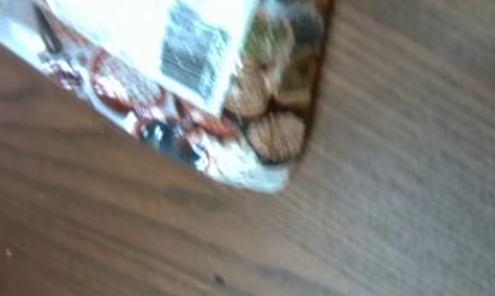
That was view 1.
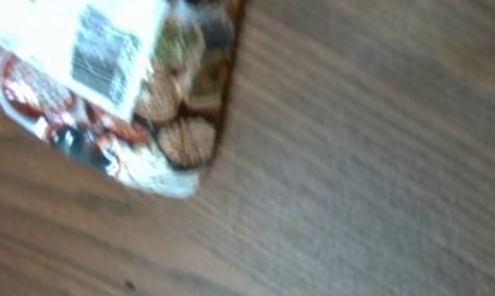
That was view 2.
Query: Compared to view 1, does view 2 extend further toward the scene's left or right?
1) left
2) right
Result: 2
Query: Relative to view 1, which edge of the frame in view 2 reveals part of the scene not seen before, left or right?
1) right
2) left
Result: 1
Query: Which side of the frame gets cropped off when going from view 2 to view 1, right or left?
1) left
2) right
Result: 2
